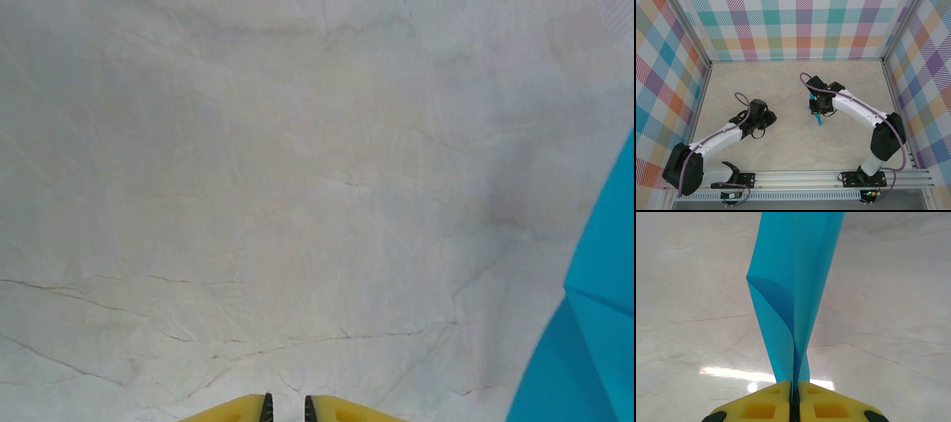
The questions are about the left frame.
Input: Is the gap between the fingertips and the paper at x=592, y=362 smaller than 50cm? Yes or no?
Output: yes
